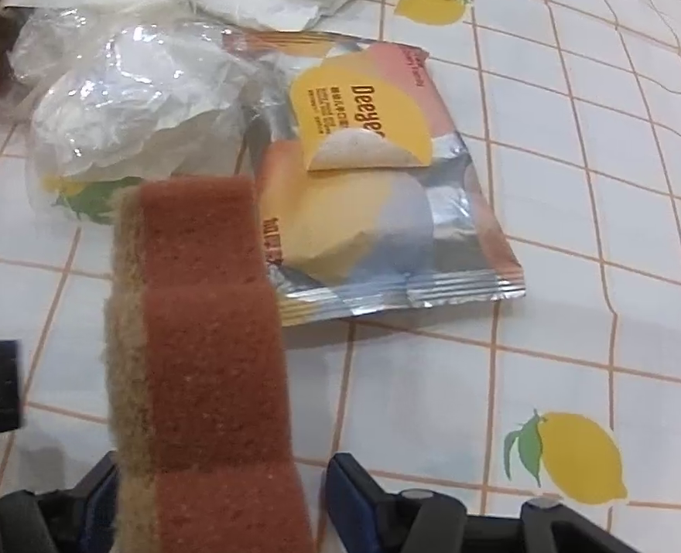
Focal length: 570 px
I need to know which of the snack packet seen at 362,177 and the lemon-print tablecloth seen at 627,272 is farther from the camera.
lemon-print tablecloth
How far is the point at 400,220 from me, looking through this camera? [m] Just the number.
0.177
How far is the point at 94,131 from me, looking through this camera? [m] Just the number.
0.169
